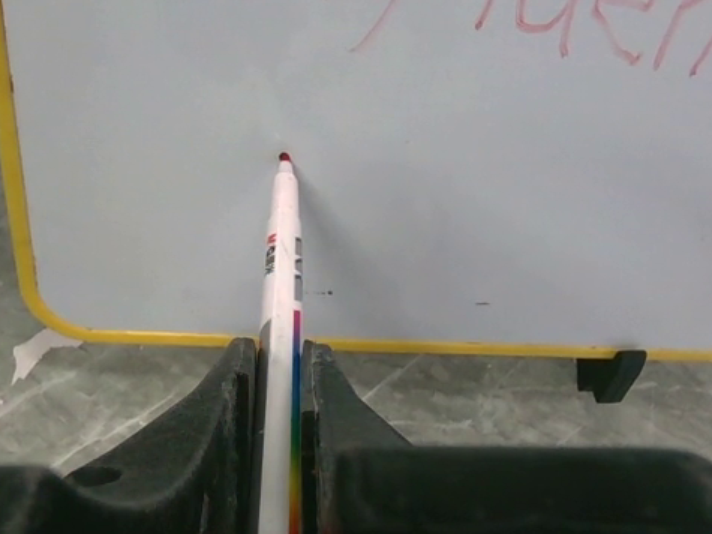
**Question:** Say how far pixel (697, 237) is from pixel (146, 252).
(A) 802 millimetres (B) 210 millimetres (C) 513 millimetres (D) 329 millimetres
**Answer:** B

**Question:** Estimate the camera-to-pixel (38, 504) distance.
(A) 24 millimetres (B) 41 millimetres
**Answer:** B

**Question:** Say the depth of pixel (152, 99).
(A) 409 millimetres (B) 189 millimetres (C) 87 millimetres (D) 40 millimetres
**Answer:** B

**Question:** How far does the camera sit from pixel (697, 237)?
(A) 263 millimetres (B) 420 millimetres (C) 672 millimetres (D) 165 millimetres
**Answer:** A

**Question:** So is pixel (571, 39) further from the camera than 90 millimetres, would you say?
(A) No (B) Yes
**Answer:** B

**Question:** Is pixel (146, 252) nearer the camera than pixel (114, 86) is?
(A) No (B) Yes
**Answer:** A

